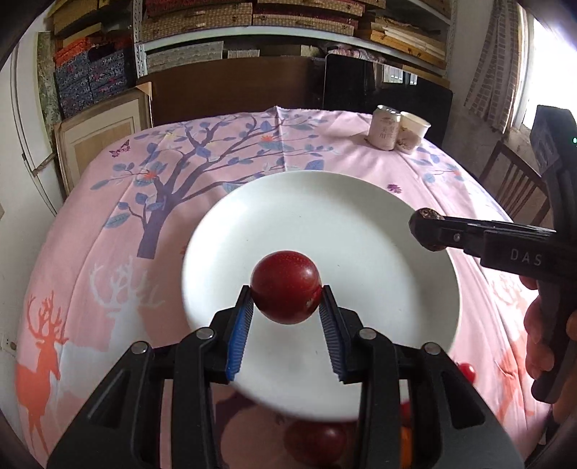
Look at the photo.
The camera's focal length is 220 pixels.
Prompt: What would you say the width of the dark fruit at (285, 280) is?
A. 5.9 cm
B. 3.6 cm
C. 2.2 cm
D. 9.8 cm
Response: B. 3.6 cm

Prompt: How far is the can from me, looking through this camera?
A. 37.6 cm
B. 18.5 cm
C. 9.1 cm
D. 76.3 cm
Response: A. 37.6 cm

